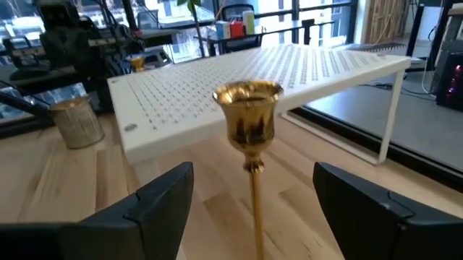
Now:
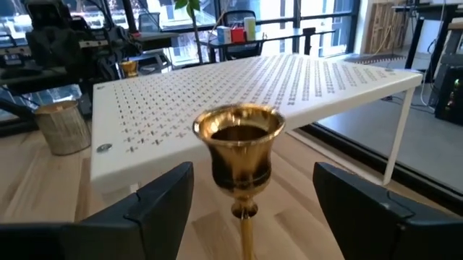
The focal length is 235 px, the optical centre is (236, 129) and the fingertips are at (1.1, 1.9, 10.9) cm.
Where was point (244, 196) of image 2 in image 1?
[253, 151]
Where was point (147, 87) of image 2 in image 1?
[158, 79]
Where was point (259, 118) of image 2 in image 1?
[263, 89]
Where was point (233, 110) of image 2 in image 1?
[243, 85]
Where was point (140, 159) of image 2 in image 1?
[165, 135]
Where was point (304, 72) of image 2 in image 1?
[302, 60]
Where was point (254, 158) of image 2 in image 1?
[260, 116]
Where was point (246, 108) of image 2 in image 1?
[253, 83]
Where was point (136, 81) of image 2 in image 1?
[146, 75]
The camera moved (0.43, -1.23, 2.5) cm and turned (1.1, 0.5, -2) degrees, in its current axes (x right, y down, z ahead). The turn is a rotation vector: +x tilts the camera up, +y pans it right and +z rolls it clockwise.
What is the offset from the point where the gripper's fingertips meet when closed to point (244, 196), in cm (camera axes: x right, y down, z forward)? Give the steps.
Same point in image 1: (253, 151)
Lens distortion: small
Corrected for the turn = (253, 151) rotated by (-1.1, -0.5, 2) degrees = (250, 156)
Shift in y = 156 - 196 = -40 px
Pixels from centre = 156 - 129 = 27 px
Depth = (focal length · move down - pixels from centre · move ahead) / shift = (235 · (-1.23) - 27 · 2.5) / (-40) = (-289.05 - 67.5) / (-40) = -356.55 / (-40) = 8.9 cm
Right of the camera = (x - centre x) · depth / focal length = (244 - 236) · 8.9 / 235 = 0.3 cm
Down from the camera = (y - centre y) · depth / focal length = (196 - 129) · 8.9 / 235 = 2.5 cm
From the fingertips = (right, down, depth) - fingertips = (0.3, 2.5, 8.9) - (1.1, 1.9, 10.9) = (-0.8, 0.6, -2.0) cm
Is that point where the fingertips would close? yes
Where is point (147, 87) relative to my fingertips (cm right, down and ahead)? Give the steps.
Same point in image 1: (158, 79)
Lens distortion: small
Corrected for the turn = (158, 79) rotated by (-1.1, -0.5, 2) degrees = (158, 81)
Shift in x = 158 - 147 = 11 px
Pixels from centre = 158 - 236 = -78 px
Depth = (focal length · move right - pixels from centre · move ahead) / shift = (235 · 0.43 - (-78) · 2.5) / 11 = (101.05 - (-195)) / 11 = 296.05 / 11 = 26.9 cm
Right of the camera = (x - centre x) · depth / focal length = (147 - 236) · 26.9 / 235 = -10.2 cm
Down from the camera = (y - centre y) · depth / focal length = (87 - 129) · 26.9 / 235 = -4.8 cm
From the fingertips = (right, down, depth) - fingertips = (-10.2, -4.8, 26.9) - (1.1, 1.9, 10.9) = (-11.3, -6.7, 16.0) cm
Is that point where the fingertips would close? no
